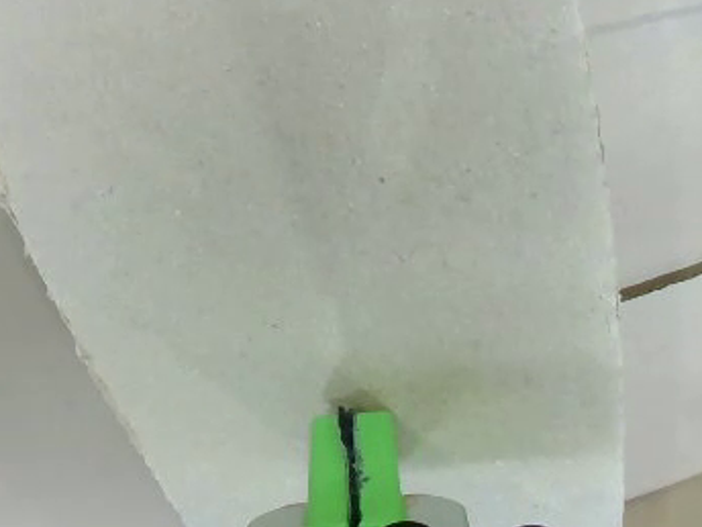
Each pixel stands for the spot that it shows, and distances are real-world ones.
As the crow flies, the point at (74,119) to the point at (325,144) is 2 inches.
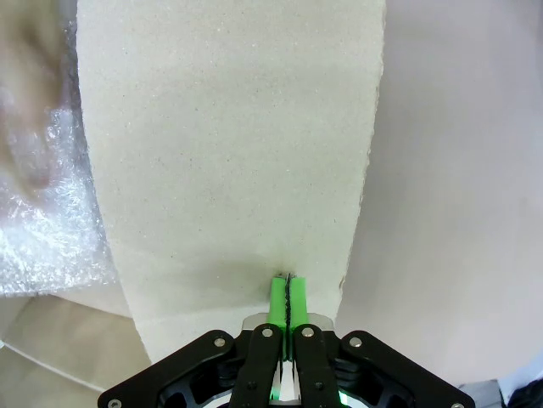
As the crow flies, the point at (147,349) to the point at (301,81) is 6 inches.
